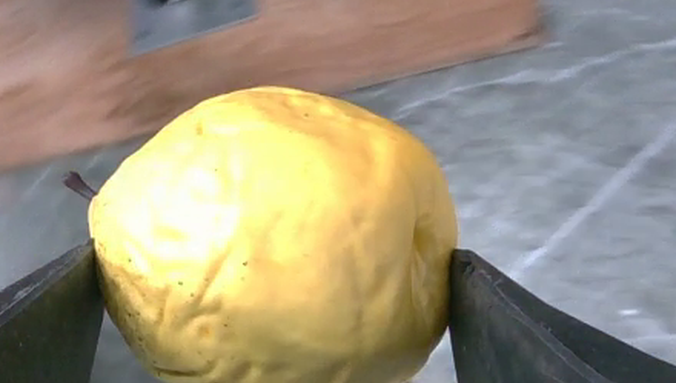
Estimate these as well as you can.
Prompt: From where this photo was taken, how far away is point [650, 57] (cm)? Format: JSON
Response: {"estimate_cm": 35.3}

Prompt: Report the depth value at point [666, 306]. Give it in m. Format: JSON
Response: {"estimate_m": 0.325}

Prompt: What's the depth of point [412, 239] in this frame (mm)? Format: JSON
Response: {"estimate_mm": 130}

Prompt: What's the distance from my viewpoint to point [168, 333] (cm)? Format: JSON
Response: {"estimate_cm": 12.2}

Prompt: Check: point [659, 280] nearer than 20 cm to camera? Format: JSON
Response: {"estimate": false}

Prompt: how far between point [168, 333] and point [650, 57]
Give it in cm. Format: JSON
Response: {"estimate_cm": 31.6}

